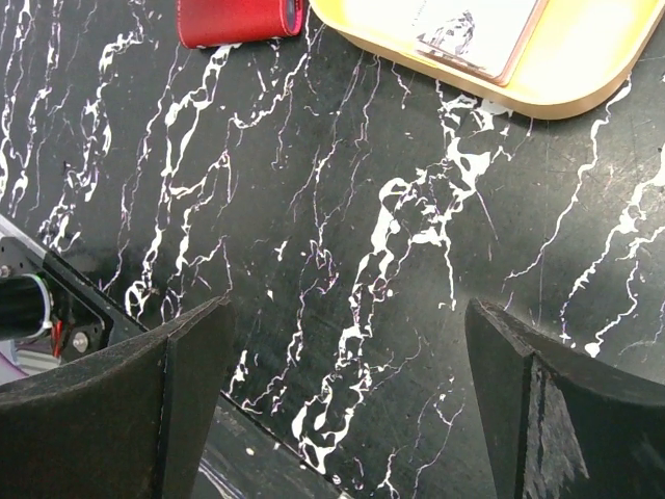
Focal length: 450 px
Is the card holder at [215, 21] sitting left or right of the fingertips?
left
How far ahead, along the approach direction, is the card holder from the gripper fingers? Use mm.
around 259 mm
